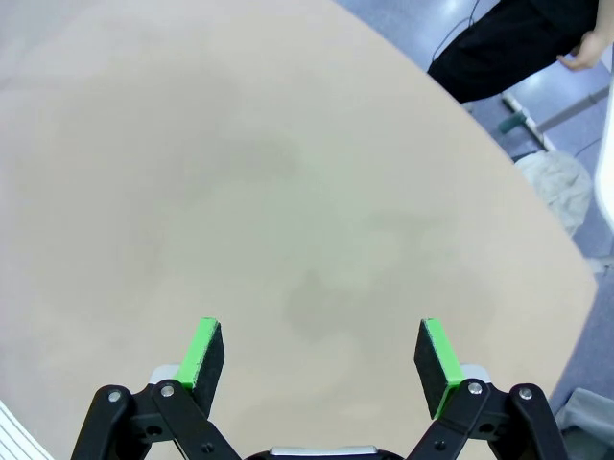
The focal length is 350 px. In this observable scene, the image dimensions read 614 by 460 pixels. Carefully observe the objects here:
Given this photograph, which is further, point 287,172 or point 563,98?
point 563,98

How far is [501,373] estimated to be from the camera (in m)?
0.331

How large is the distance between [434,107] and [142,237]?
0.338m

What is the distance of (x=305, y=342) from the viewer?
30.0cm

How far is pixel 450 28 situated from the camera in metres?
1.558

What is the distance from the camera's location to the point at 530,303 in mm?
352

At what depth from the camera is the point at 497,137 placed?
147.7cm

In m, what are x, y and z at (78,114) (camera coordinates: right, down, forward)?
(-0.238, -0.127, 0.288)

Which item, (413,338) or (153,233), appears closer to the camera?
(153,233)

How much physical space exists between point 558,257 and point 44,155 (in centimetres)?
61.7

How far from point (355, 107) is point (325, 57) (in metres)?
0.069

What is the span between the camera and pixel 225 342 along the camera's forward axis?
0.943ft

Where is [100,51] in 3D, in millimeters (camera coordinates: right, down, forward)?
(-234, -209, 301)

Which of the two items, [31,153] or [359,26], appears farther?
[359,26]

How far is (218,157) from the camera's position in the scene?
1.014ft

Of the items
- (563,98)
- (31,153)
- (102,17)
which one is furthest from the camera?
(563,98)

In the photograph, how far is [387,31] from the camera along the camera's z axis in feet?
4.787

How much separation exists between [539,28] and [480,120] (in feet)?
3.118

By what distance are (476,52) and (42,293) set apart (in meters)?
1.025

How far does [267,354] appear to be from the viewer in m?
0.292

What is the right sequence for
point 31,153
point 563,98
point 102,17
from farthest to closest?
1. point 563,98
2. point 102,17
3. point 31,153

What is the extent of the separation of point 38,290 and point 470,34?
41.76 inches

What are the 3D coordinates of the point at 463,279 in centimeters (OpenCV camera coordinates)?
(16.3, 4.4, 33.8)
